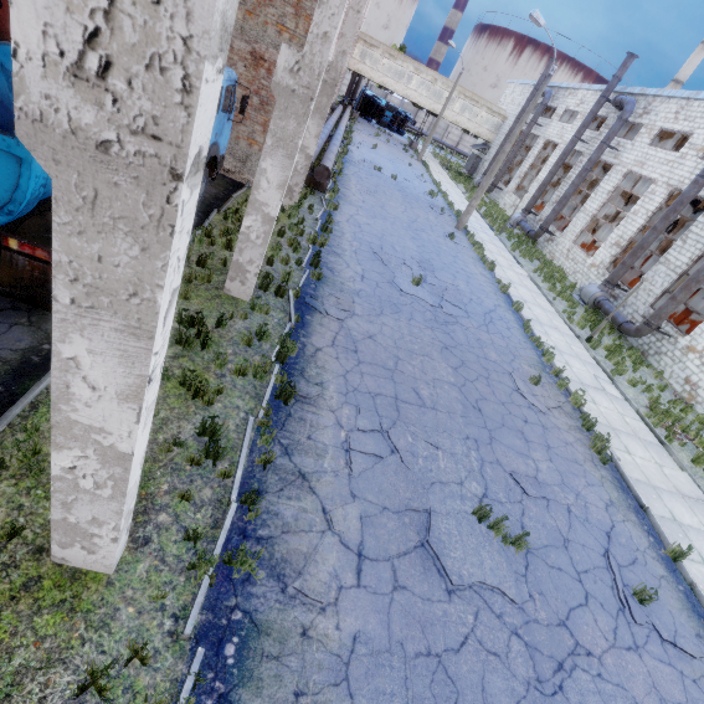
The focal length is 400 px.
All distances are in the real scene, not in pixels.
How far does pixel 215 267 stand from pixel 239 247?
160 centimetres

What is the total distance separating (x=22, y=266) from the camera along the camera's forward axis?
561 cm

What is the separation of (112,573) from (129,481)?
1.69 metres

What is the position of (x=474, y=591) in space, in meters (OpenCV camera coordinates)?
(1.79, 3.48, 5.90)

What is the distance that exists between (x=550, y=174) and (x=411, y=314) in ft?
86.0

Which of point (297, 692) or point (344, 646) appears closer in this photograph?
point (297, 692)

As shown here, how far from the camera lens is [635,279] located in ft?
81.4

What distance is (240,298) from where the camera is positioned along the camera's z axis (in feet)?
29.8

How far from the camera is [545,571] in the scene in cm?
673

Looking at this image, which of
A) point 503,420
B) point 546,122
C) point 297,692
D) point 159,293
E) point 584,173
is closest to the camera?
point 159,293

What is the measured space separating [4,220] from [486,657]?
8.19 metres

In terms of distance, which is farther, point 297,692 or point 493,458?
point 493,458

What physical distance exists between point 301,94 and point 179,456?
6182mm

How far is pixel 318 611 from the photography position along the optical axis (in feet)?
15.8

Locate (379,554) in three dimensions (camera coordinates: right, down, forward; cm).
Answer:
(38, 286, 572)

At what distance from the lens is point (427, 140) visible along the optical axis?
134 feet

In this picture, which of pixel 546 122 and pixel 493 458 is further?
pixel 546 122

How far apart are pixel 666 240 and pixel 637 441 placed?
40756 mm

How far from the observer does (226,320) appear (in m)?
8.26

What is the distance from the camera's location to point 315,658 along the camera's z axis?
447 cm

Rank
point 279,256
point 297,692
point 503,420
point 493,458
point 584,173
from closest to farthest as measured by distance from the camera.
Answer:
point 297,692
point 493,458
point 503,420
point 279,256
point 584,173

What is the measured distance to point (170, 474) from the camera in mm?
5329

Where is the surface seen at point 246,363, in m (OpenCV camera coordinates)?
(-2.01, 0.20, 7.55)
